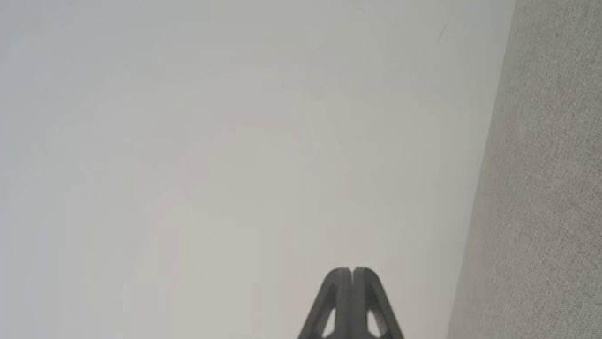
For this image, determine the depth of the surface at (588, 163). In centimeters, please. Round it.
20 cm.
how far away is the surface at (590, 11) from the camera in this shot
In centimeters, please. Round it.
21 cm.
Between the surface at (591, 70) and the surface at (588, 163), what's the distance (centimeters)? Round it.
5 cm.
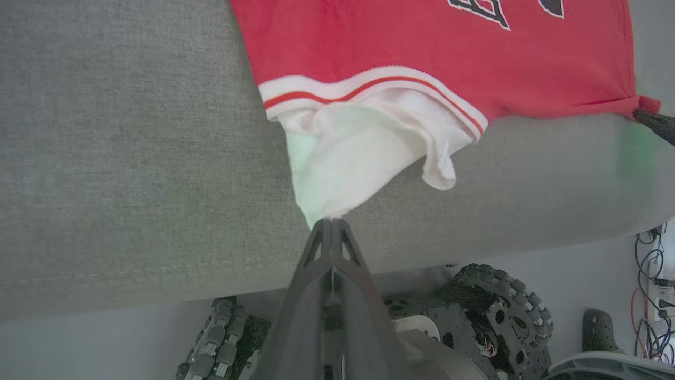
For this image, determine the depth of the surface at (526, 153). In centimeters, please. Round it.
23 cm.
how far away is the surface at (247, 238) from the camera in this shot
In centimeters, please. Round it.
17 cm.
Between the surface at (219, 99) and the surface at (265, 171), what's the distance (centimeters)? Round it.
5 cm.
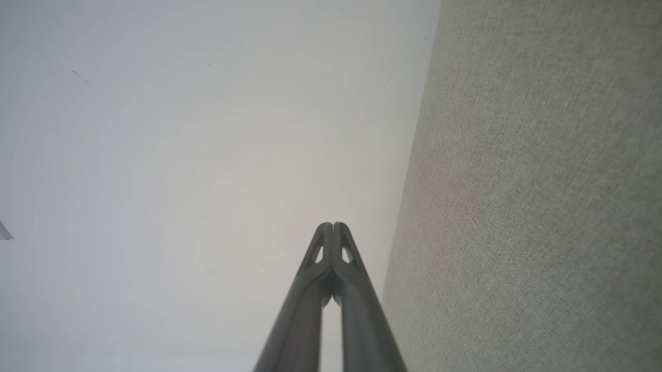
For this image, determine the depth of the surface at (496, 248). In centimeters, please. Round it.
18 cm.
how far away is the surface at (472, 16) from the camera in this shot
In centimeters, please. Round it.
22 cm.
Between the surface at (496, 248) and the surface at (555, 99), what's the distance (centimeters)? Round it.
10 cm.
